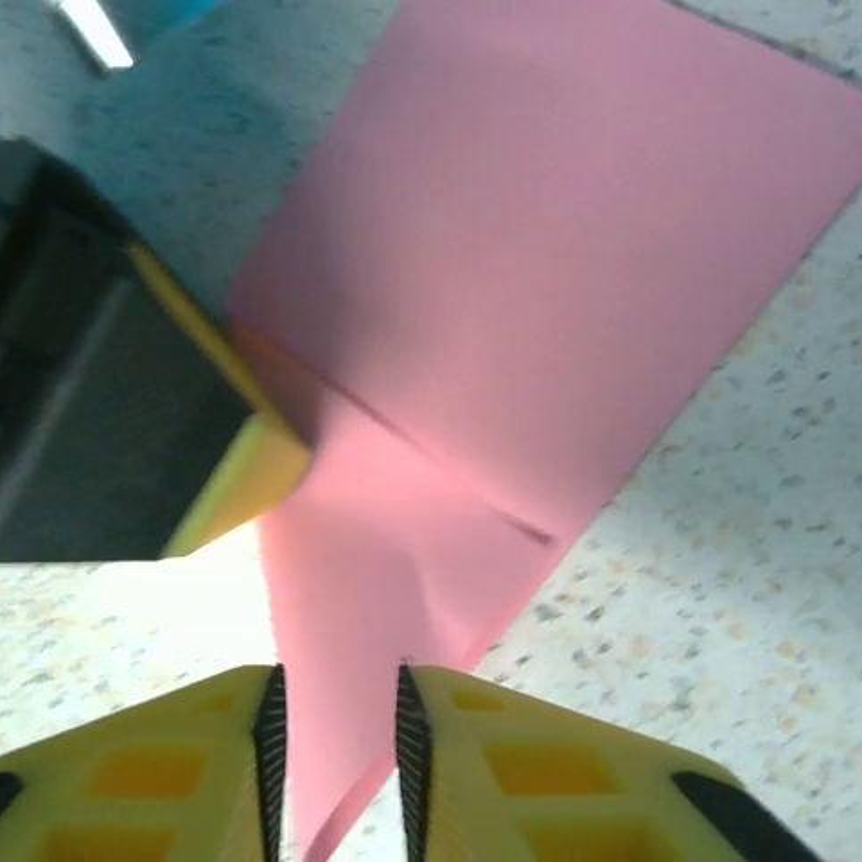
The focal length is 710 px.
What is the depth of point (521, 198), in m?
0.149
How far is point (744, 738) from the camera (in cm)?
14.0
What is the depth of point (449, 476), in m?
0.157
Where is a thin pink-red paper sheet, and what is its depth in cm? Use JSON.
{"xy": [554, 198], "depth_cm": 14.6}
